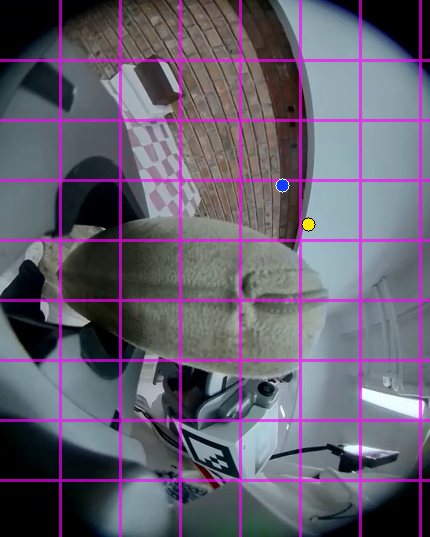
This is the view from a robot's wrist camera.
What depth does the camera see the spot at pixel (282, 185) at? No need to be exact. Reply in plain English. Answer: I'd estimate 64 cm.
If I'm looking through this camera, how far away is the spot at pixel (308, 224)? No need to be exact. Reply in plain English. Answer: The camera is 68 cm from the spot at pixel (308, 224).
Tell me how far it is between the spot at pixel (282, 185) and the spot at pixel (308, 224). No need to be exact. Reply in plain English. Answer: About 30 cm, straight-line.
